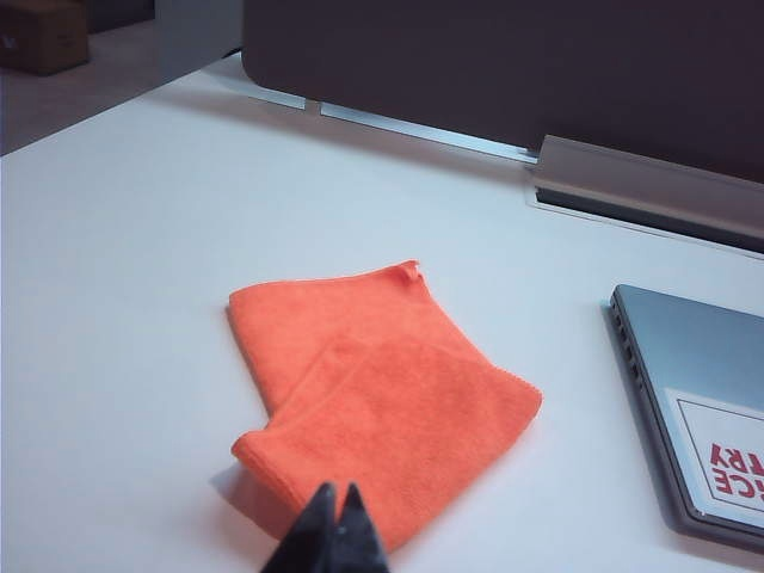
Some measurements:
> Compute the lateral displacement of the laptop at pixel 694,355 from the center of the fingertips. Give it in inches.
About 9.0 in to the right, I think.
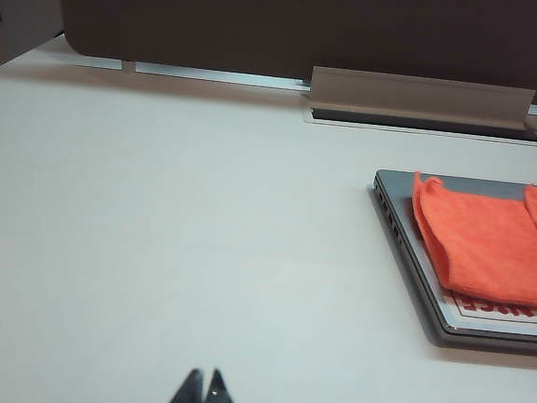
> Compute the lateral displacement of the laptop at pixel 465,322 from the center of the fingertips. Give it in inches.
About 6.1 in to the right, I think.
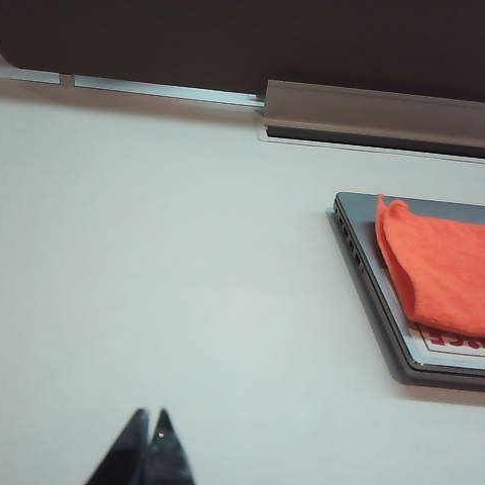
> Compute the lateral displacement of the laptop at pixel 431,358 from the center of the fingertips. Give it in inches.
About 6.0 in to the right, I think.
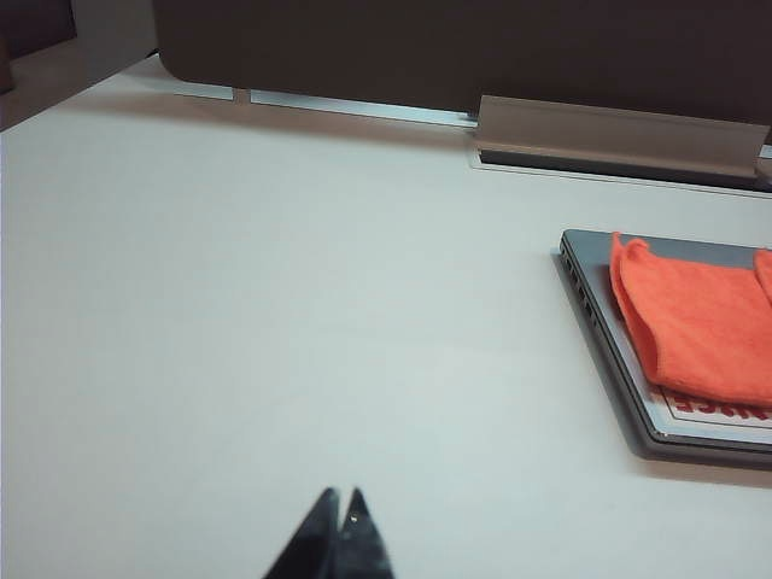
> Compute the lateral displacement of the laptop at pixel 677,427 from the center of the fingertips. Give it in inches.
About 6.0 in to the right, I think.
